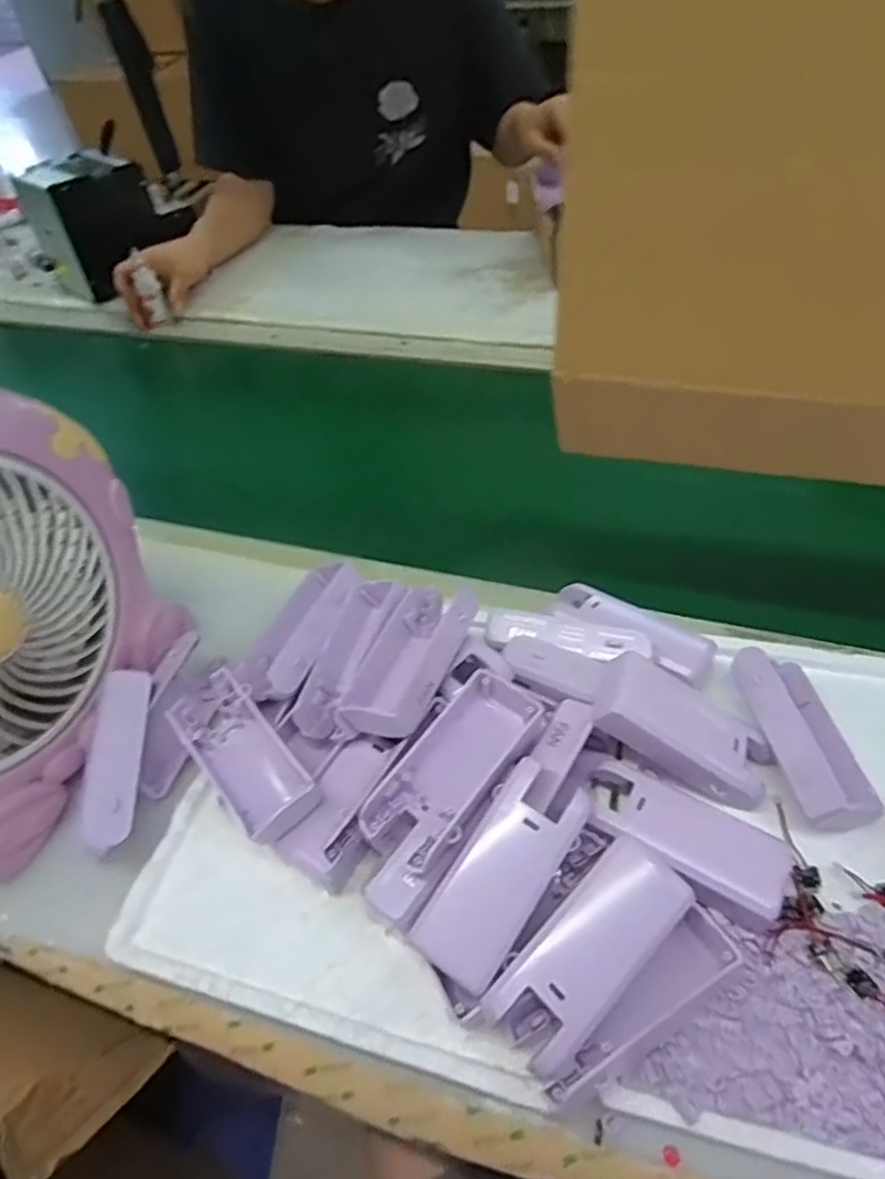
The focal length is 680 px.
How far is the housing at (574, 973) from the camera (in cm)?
31.7
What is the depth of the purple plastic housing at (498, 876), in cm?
33.7
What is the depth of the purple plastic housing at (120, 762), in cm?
41.7
